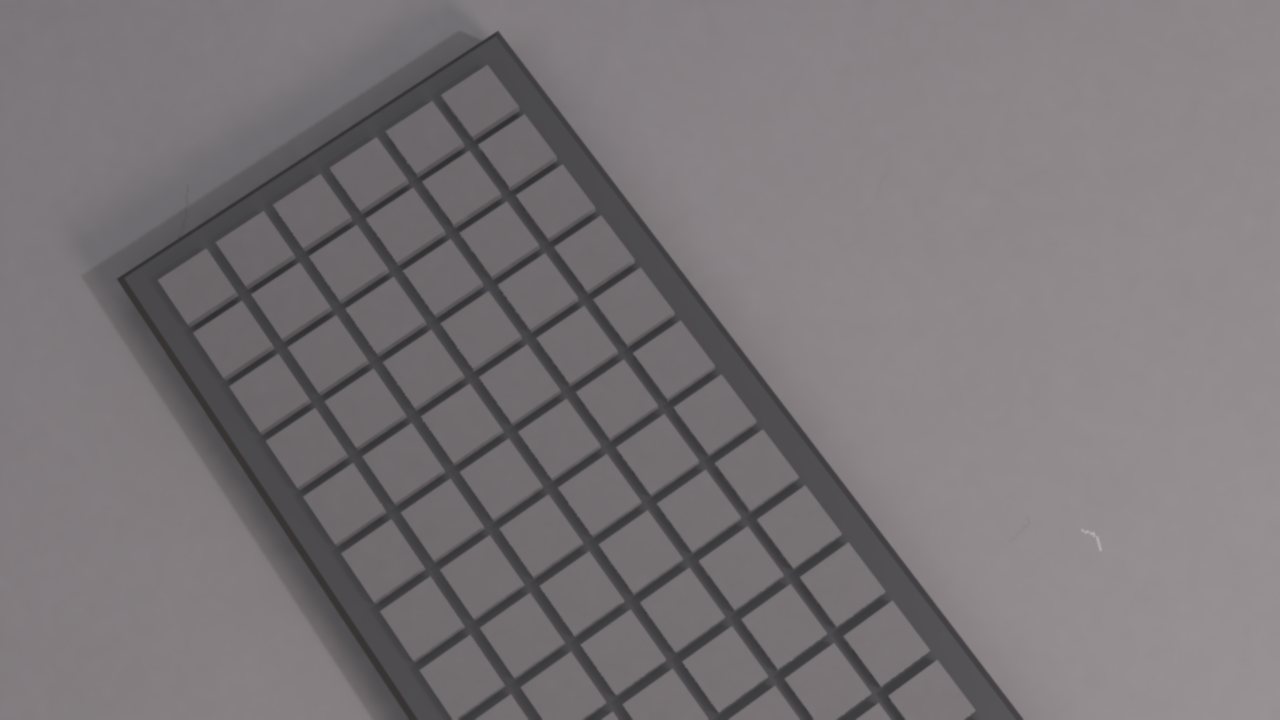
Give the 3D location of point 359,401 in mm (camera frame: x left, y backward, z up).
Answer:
(76, -525, -11)

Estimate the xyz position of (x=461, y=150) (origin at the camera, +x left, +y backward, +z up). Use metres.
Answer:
(0.051, -0.549, 0.060)

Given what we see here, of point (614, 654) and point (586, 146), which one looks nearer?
point (614, 654)

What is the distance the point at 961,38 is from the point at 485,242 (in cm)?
15.4

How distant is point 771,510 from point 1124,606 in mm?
99

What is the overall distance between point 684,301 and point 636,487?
5.4cm

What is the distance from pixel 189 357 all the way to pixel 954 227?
218mm

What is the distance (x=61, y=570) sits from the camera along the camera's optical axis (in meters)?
0.53

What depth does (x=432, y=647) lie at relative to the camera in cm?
50.5

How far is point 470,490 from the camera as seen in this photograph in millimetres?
520

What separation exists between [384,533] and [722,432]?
0.309 feet

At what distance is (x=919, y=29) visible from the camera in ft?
1.87

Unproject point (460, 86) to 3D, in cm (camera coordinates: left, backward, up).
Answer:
(5.1, -55.1, 7.8)

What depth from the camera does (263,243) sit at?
1.770ft

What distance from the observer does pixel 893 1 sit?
1.880 feet

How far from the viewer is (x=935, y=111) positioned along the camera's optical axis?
1.845 feet

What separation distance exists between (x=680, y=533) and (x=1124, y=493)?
0.12 m

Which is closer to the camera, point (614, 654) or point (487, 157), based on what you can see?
point (614, 654)

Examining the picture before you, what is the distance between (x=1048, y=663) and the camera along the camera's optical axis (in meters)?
0.52

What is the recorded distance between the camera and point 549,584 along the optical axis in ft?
1.67
